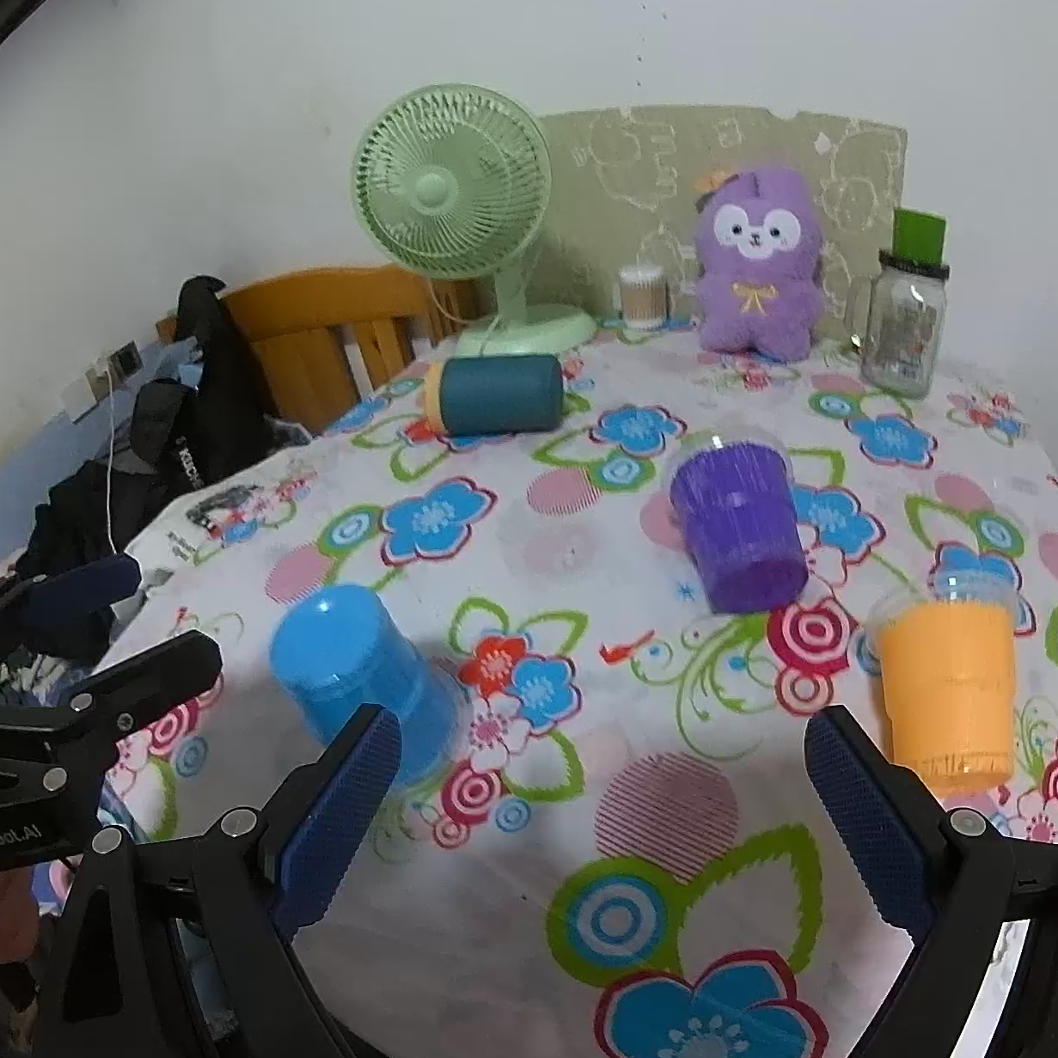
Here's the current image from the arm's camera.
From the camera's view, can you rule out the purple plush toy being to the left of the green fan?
yes
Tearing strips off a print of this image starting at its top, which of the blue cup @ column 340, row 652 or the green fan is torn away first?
the green fan
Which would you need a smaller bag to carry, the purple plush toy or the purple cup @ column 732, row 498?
the purple cup
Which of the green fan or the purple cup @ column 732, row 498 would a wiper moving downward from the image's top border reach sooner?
the green fan
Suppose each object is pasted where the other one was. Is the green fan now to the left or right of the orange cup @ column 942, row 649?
right
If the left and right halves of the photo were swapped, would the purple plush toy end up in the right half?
no
